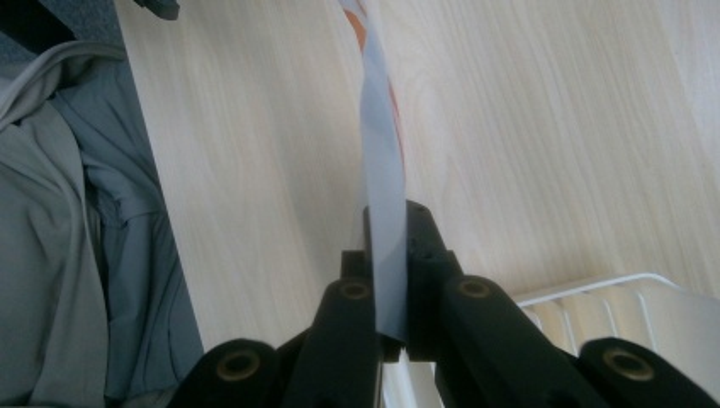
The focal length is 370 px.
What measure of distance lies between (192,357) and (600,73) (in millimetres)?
488

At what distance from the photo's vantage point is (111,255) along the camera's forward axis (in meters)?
0.377

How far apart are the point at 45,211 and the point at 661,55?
0.586 metres

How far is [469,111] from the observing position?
1.095ft

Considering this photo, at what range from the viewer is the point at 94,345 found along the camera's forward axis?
357mm

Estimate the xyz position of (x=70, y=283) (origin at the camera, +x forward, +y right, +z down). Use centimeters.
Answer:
(34.9, -27.6, 7.6)

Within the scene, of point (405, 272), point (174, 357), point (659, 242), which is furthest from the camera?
point (174, 357)

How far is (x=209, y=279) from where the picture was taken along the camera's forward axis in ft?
1.082

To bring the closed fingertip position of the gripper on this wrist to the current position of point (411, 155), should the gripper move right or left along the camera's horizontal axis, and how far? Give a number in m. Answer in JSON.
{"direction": "right", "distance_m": 0.038}

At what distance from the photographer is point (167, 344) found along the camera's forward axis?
39.0cm

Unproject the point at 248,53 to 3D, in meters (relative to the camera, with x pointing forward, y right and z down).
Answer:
(0.341, -0.102, -0.139)

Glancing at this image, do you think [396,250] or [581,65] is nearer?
[396,250]

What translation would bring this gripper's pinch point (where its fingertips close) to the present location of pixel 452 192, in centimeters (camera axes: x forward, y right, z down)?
(21.8, 7.4, -1.6)

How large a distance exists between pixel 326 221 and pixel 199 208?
116 millimetres

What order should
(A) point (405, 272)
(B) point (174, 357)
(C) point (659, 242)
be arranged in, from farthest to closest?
(B) point (174, 357) > (C) point (659, 242) > (A) point (405, 272)

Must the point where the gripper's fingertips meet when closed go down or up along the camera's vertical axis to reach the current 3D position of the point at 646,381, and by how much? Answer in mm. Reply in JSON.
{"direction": "down", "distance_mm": 18}

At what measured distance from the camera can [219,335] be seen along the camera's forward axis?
32.6 cm

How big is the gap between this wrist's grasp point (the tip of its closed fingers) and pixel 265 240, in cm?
23.9

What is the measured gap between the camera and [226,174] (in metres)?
0.335

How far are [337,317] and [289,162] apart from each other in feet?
0.927

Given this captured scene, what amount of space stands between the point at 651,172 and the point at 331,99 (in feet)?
0.964

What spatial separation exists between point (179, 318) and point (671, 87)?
1.730 feet

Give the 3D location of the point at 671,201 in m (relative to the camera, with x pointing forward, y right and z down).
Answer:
(0.326, 0.278, -0.002)

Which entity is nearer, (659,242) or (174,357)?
(659,242)

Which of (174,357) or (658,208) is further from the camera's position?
(174,357)

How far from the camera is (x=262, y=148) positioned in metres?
0.336

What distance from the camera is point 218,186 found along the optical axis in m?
0.334
